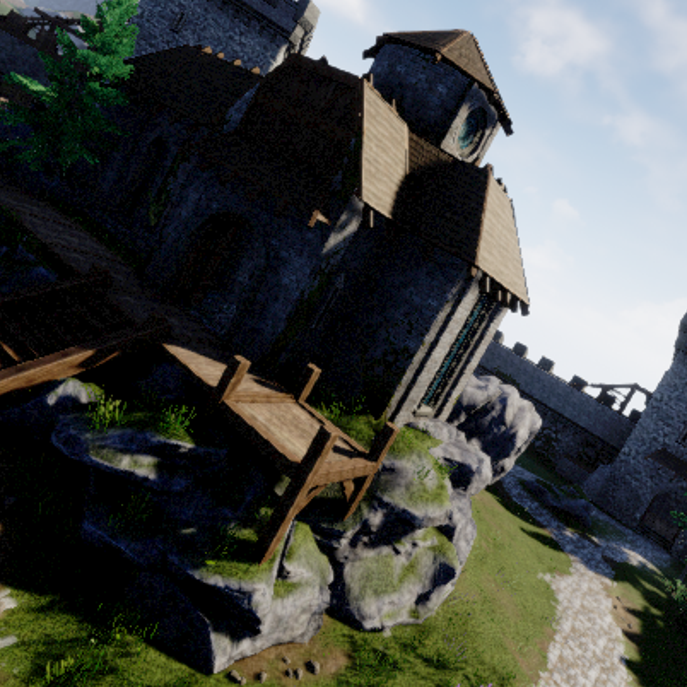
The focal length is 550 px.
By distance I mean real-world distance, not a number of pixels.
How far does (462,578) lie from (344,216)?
12751 mm

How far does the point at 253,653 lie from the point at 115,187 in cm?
2088

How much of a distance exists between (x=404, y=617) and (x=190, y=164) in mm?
18730

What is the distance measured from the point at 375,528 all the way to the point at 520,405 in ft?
38.0

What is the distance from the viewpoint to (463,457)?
1943 centimetres

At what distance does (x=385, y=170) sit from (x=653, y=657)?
22325 mm

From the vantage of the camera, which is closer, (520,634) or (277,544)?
(277,544)

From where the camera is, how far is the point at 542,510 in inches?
1275

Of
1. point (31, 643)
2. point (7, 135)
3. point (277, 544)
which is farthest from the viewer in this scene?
point (7, 135)

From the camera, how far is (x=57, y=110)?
74.9ft

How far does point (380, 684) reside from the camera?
43.5 ft

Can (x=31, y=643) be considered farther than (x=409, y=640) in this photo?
No

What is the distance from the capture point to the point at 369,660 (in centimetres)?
1377

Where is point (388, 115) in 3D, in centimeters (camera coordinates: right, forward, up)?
(153, 1706, 739)

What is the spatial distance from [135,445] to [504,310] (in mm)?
14047

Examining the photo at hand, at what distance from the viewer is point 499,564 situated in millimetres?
21560

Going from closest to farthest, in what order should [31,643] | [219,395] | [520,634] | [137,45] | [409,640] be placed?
[31,643] → [219,395] → [409,640] → [520,634] → [137,45]

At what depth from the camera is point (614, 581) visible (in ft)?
91.3

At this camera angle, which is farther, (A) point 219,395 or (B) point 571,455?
(B) point 571,455

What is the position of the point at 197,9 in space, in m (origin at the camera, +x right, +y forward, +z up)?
(-10.38, 39.51, 24.36)

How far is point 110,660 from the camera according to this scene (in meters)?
11.0

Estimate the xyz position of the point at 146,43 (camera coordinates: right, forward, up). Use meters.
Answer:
(-13.93, 39.78, 21.70)

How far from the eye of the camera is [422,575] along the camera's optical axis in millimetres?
16474
